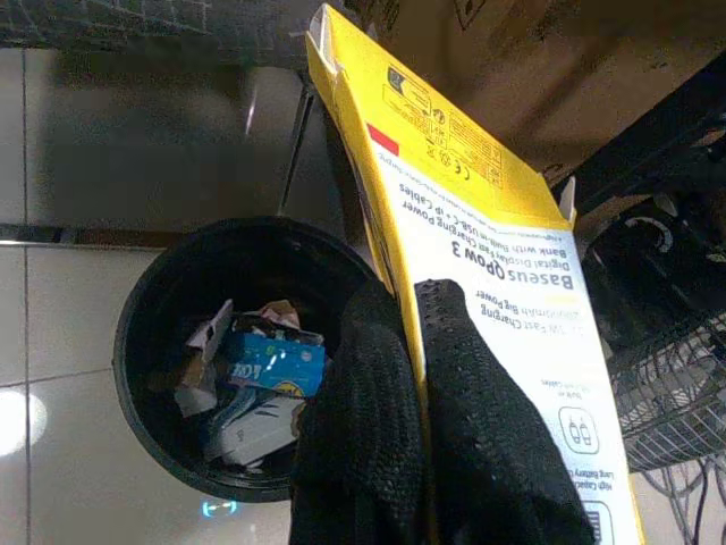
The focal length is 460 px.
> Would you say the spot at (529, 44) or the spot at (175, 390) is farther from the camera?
The spot at (175, 390), it's more distant.
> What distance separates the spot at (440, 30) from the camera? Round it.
Estimated at 0.49 meters.
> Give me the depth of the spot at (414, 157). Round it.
The camera is 0.12 meters from the spot at (414, 157).
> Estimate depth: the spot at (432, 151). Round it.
The spot at (432, 151) sits about 0.13 meters away.
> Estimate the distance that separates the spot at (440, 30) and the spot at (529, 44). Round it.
Estimated: 0.13 meters.
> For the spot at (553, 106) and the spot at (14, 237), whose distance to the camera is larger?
The spot at (14, 237) is farther.
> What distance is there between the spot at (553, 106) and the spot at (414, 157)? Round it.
Around 0.41 meters, point to point.
